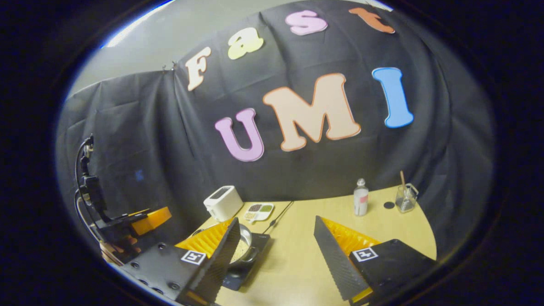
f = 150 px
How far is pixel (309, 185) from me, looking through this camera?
I'd say 73.7 cm.
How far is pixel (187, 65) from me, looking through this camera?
I'd say 63.7 cm.
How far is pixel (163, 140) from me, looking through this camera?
I'd say 74.6 cm.
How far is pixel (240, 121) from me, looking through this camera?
I'd say 76.3 cm.
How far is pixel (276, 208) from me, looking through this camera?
I'd say 77.9 cm.
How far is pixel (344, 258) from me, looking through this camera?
I'd say 6.0 cm.
